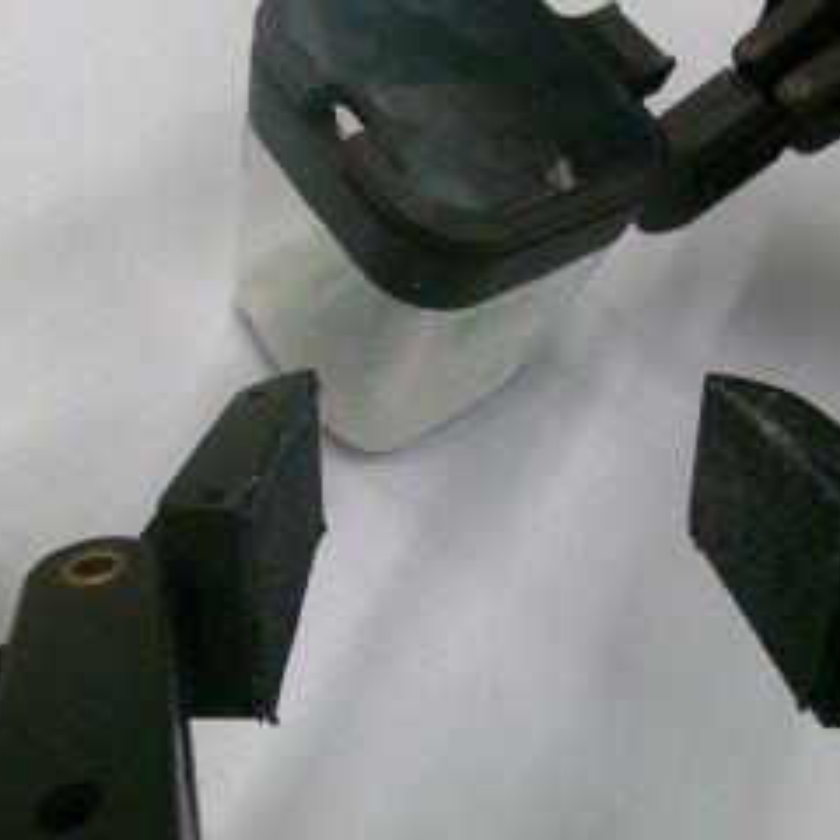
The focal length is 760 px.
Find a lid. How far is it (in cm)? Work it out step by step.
Pixel: (463, 103)
Opposite edges: (299, 131), (656, 131)
Size in the image = 656 - 299 = 357 px
Real size ≈ 7.5 cm
Distance from the camera = focal length * real size / size in the image = 760 * 7.5 / 357 = 16.0 cm
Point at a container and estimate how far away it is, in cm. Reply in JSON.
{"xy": [456, 152], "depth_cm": 14.9}
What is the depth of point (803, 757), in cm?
19.5
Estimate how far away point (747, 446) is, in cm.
8.9
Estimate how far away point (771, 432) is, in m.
0.08
